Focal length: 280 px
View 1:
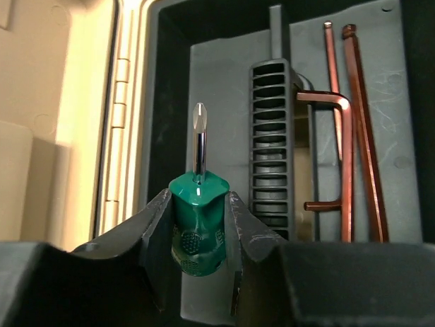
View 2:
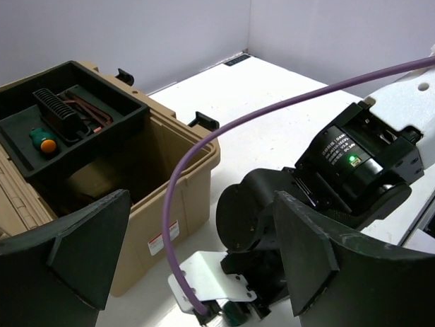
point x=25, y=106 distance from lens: 0.543 m
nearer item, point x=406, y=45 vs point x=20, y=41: point x=20, y=41
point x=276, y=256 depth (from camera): 0.279 m
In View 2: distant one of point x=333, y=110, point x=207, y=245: point x=333, y=110
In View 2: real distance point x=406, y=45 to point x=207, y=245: 0.695 m
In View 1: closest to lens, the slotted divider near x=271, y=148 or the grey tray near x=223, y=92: the slotted divider
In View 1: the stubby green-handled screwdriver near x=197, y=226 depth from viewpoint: 0.125 m
